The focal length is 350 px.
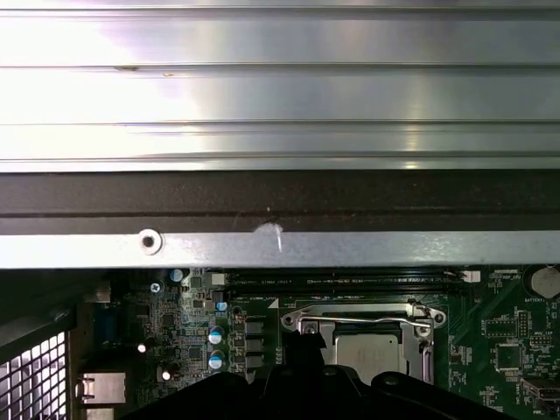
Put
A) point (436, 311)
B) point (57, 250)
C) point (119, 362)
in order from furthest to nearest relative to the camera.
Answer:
1. point (436, 311)
2. point (119, 362)
3. point (57, 250)

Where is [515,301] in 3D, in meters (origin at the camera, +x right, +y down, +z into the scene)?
(0.150, 0.055, 0.218)

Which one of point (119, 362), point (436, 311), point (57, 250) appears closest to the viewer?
point (57, 250)

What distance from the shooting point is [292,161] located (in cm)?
24.4

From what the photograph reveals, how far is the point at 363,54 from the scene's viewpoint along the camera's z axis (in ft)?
0.763

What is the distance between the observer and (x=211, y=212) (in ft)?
0.214

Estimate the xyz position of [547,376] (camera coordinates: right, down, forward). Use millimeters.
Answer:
(170, 103, 218)

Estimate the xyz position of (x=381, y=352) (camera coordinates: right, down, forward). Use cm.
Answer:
(6.1, 8.3, 20.8)

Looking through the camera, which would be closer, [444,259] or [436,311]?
[444,259]

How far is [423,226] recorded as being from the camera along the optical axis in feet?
0.218

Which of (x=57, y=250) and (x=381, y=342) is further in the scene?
(x=381, y=342)

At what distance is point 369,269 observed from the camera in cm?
21.3

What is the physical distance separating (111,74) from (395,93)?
194 millimetres

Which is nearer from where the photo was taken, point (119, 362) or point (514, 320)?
point (119, 362)

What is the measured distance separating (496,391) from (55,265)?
257 mm

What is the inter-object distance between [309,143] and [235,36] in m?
0.086

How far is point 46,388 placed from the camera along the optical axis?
16.1cm

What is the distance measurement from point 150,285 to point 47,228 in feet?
0.518

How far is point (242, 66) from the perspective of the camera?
233mm

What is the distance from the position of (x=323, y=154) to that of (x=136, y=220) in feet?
0.628

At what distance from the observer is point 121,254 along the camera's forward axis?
0.217 ft

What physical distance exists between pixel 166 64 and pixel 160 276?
14.0cm

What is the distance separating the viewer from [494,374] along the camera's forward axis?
21.7 centimetres
